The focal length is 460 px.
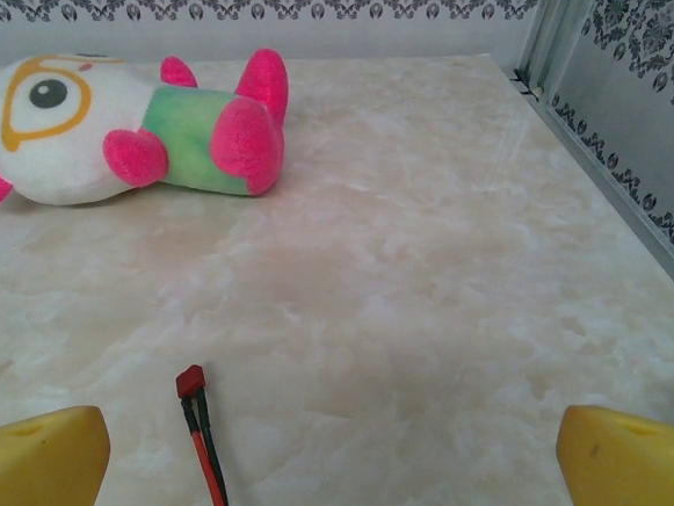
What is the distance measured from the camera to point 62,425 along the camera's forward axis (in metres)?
0.079

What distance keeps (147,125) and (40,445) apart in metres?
0.237

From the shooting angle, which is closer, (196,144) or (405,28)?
(196,144)

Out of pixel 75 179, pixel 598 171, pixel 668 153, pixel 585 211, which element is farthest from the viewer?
pixel 598 171

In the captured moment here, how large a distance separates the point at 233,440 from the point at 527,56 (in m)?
0.506

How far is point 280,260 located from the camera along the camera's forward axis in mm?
280

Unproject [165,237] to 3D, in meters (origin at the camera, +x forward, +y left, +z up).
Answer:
(0.289, 0.109, 0.010)

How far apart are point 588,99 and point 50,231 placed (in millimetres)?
491

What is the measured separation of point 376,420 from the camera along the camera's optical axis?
8.35 inches

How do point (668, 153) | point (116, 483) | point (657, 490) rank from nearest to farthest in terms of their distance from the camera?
point (657, 490) < point (116, 483) < point (668, 153)

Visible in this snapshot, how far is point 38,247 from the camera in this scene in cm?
27.8

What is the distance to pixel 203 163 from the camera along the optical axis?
27.3cm

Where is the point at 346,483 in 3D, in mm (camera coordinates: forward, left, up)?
(192, -4, -98)

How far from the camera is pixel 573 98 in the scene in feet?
1.588

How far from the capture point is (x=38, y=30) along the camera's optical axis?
0.437 m

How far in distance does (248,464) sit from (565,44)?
50.6cm

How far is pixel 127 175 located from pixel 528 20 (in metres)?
0.451

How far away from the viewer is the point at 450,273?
27.8cm

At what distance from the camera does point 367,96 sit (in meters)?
0.426

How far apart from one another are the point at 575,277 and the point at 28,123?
33.2cm

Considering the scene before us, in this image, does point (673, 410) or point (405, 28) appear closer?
point (673, 410)

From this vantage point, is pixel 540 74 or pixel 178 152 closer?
pixel 178 152

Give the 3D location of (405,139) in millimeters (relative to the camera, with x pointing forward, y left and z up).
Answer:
(379, -56, 93)
